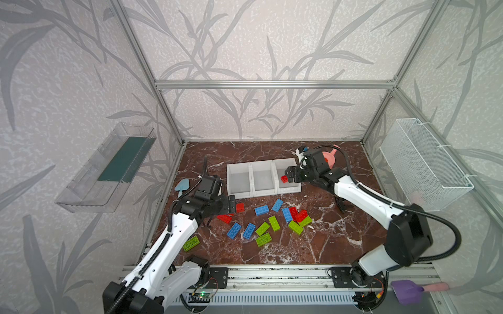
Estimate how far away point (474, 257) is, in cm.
62.7
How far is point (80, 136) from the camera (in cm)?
59.8
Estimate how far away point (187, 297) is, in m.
0.71
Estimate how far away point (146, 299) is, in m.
0.37
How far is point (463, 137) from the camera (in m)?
0.66
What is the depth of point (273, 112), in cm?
111.4
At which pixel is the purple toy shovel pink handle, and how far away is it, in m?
(407, 291), 0.715 m
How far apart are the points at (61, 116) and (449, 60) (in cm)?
128.8
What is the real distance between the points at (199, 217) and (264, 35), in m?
0.76
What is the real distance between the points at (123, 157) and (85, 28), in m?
0.43
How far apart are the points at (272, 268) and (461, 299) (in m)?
0.66
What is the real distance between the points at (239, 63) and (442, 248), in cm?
113.2
